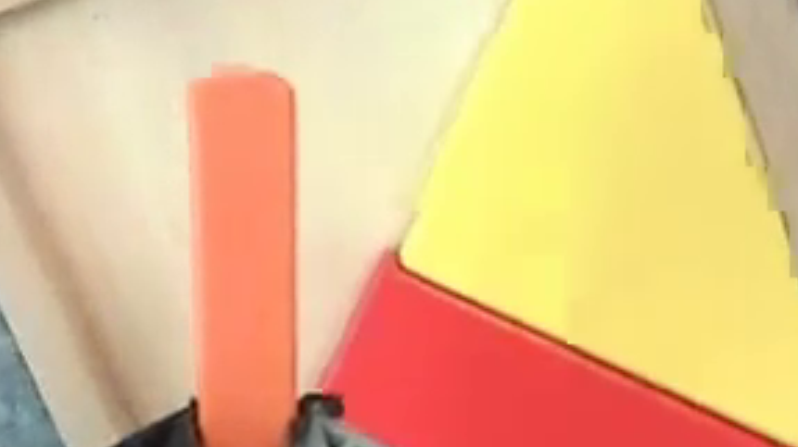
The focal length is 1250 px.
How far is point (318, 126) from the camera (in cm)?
18.2
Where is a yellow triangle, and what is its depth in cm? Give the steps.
Location: (599, 206)
Endpoints: (406, 236), (746, 122)
Size in pixels = √((746 − 406)² + (236 − 122)²) = 359 px
Physical size ≈ 4.7 cm
Depth = focal length × physical size ÷ size in pixels = 1250 × 4.7 ÷ 359 = 16.4 cm
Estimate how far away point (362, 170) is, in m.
0.183
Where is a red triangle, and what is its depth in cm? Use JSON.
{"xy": [549, 437], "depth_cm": 18.3}
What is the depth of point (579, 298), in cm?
17.5
